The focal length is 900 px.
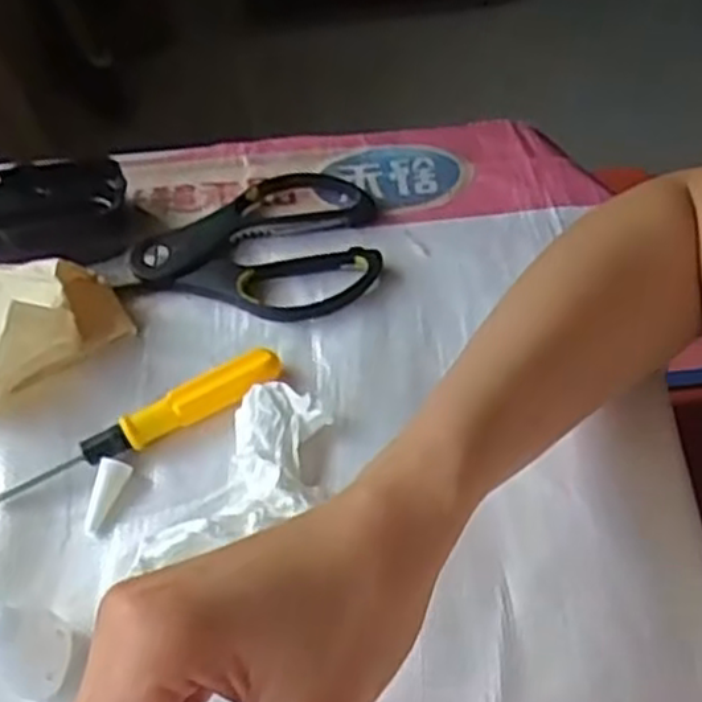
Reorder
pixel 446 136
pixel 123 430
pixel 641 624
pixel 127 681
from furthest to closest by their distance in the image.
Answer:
pixel 446 136 > pixel 123 430 > pixel 641 624 > pixel 127 681

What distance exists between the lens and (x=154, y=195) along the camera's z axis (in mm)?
559

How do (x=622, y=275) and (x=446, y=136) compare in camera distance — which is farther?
(x=446, y=136)

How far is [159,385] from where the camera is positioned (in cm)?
48.5

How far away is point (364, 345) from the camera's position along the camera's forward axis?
18.63 inches

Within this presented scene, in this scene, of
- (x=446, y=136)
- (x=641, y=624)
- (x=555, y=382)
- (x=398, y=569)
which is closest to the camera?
(x=398, y=569)

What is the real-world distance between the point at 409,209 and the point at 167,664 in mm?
353

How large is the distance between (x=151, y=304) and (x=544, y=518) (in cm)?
24.3

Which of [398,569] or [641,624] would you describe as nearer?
[398,569]

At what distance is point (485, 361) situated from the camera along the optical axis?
12.59 inches

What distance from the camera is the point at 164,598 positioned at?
237 millimetres

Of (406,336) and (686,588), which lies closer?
(686,588)

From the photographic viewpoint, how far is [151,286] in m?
0.51

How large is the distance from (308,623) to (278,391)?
0.21 m

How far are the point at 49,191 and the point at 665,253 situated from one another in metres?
0.35

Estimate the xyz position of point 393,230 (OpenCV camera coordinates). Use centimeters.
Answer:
(2.5, -6.8, 52.2)

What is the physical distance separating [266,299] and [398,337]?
0.08m

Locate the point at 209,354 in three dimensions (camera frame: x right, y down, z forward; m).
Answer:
(-0.073, 0.003, 0.489)

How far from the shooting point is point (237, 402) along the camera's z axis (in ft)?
1.50

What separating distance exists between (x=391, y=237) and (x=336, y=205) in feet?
0.15

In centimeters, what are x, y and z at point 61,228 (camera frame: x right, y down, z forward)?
(-16.2, -6.9, 54.2)

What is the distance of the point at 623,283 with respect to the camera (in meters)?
0.36

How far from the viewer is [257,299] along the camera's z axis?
19.64 inches
